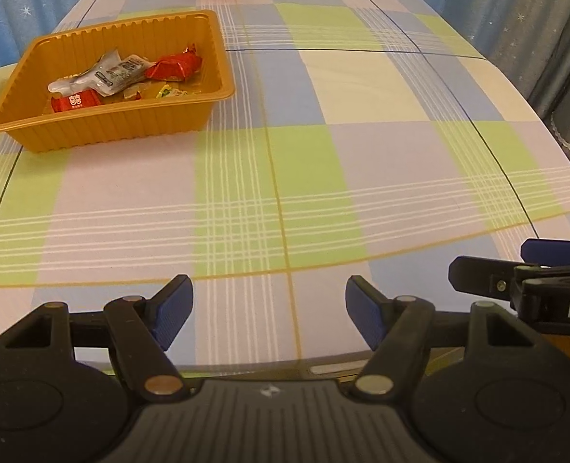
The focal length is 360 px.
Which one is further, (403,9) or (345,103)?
(403,9)

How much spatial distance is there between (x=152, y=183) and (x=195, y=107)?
0.087m

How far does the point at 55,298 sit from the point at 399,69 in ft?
1.773

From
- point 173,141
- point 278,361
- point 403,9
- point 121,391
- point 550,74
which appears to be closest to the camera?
point 121,391

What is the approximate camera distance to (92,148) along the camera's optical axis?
13.88 inches

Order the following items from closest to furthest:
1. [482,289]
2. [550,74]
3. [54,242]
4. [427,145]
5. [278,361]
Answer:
[482,289] → [278,361] → [54,242] → [427,145] → [550,74]

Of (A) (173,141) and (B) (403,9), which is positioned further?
(B) (403,9)

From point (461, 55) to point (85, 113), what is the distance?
2.044ft

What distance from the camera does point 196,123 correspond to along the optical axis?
36.7cm

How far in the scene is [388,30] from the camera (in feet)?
1.869

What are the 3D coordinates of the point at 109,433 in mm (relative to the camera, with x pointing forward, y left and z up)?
(47, 28, -34)

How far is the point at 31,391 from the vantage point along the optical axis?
5.1 centimetres

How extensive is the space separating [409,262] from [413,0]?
2.326ft

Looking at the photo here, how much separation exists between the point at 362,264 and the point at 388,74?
0.322 metres

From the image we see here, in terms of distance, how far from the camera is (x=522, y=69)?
112.8 centimetres

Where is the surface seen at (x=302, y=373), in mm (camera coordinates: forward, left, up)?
(258, -14, -108)

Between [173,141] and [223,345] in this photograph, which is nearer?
[223,345]

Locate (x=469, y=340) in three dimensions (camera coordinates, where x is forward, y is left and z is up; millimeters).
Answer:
(75, -44, -27)

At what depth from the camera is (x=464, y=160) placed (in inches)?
15.76

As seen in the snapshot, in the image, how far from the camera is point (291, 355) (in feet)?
0.868

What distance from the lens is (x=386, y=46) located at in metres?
0.532

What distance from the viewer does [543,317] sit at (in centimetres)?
12.2

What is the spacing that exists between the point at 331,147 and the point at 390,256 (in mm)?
142
